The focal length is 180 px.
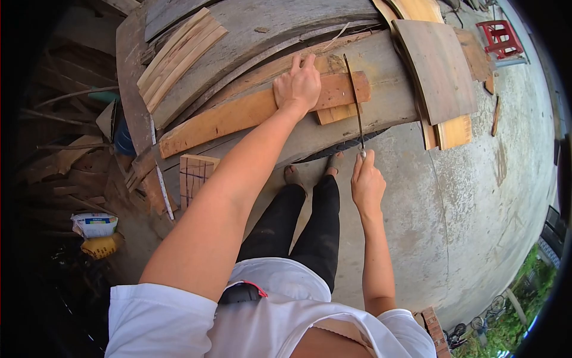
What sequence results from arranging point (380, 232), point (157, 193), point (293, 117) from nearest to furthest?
1. point (293, 117)
2. point (380, 232)
3. point (157, 193)

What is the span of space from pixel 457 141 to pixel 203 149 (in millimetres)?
734

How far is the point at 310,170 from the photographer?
1.137 meters

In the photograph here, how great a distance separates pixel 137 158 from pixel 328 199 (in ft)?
2.563

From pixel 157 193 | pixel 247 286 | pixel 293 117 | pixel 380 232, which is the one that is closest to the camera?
pixel 247 286

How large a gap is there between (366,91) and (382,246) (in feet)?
1.063

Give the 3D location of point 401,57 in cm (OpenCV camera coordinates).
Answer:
(29.6, -32.9, 34.2)

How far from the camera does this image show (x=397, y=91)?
0.382 metres

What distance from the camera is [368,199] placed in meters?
0.346

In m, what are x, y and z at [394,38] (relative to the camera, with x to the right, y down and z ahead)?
(0.277, -0.380, 0.319)

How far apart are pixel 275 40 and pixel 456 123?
552mm

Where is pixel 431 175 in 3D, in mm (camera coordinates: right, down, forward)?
(1021, -40, 1050)

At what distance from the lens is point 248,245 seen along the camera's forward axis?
512mm

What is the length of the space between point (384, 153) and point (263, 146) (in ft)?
3.425

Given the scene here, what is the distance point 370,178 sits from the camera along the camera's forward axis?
343mm

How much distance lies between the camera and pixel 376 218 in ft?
1.123

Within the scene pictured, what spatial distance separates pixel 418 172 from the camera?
106.6cm

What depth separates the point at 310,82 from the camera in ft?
1.011

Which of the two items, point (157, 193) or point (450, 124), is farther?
point (157, 193)

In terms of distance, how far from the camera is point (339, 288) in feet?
5.052

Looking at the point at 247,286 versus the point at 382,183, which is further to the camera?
the point at 382,183

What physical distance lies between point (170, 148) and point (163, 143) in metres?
0.036

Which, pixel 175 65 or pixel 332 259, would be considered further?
pixel 332 259
